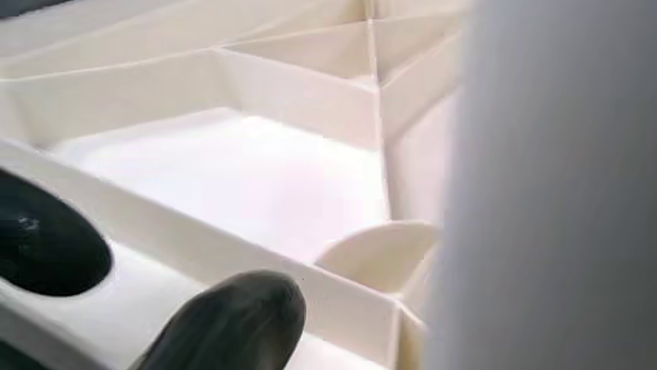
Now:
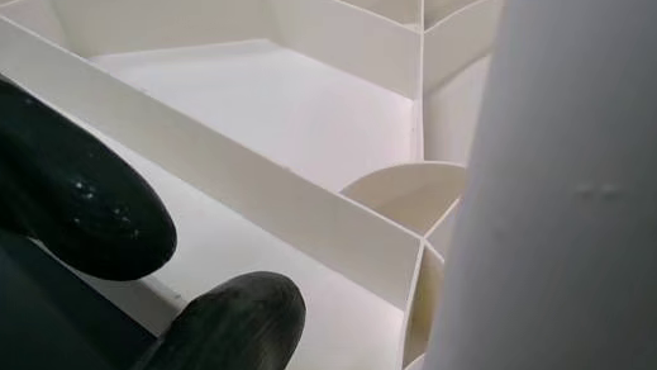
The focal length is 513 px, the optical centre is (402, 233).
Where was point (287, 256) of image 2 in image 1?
hidden
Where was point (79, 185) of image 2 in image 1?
moved
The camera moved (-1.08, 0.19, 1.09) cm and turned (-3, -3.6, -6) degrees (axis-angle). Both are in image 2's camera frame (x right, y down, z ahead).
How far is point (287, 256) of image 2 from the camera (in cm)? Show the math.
In image 1: hidden, so can't triangulate
Estimated depth ≈ 15.0 cm
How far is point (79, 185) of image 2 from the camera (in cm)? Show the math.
In image 1: it moved, so can't triangulate
Estimated depth ≈ 8.0 cm
